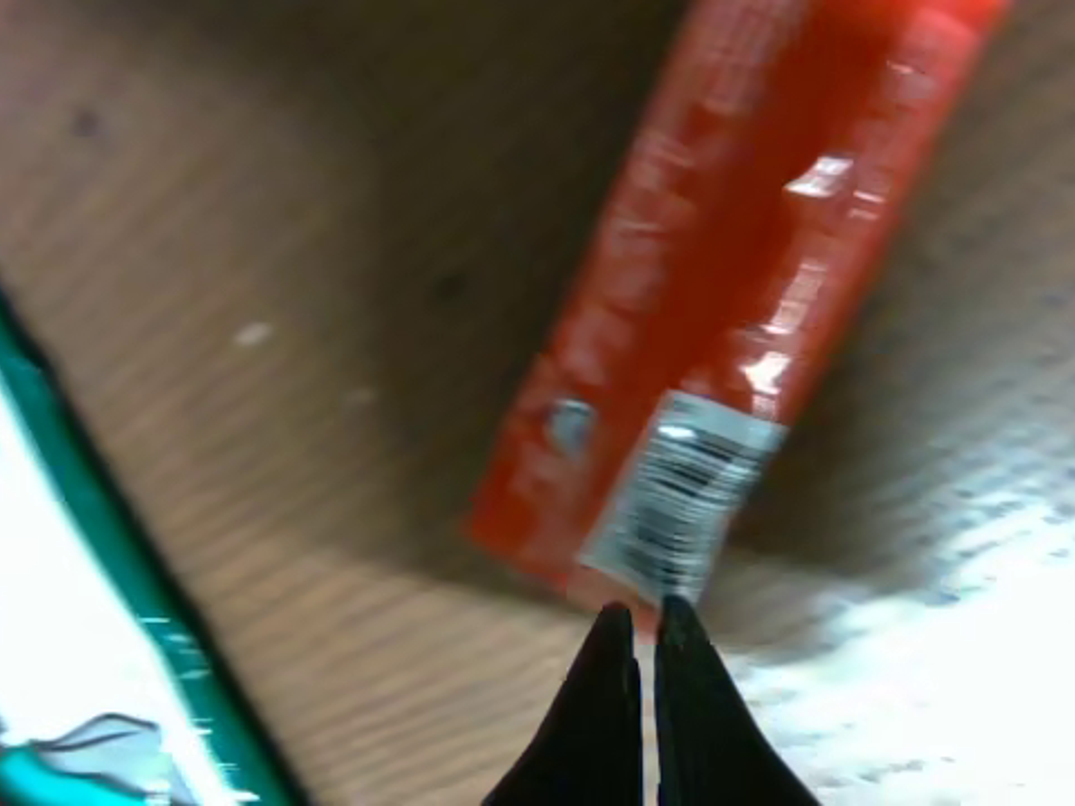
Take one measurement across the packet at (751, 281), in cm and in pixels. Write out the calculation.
True size: about 2.9 cm
Endpoints: (604, 210), (842, 325)
Apparent size = sqrt((842 - 604)^2 + (325 - 210)^2) = 264 px
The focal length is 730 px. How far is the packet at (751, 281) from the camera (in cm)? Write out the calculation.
Depth = focal length * true size / apparent size = 730 * 2.9 / 264 = 8.0 cm
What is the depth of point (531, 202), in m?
0.091
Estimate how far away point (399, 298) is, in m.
0.098
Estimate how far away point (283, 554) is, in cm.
11.4
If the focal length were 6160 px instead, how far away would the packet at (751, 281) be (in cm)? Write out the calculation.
Depth = focal length * true size / apparent size = 6160 * 2.9 / 264 = 67.7 cm
